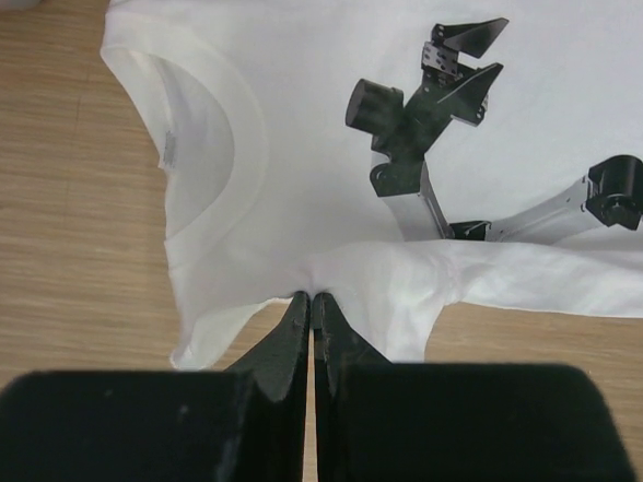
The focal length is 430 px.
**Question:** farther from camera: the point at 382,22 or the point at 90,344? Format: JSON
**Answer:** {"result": "point at 90,344"}

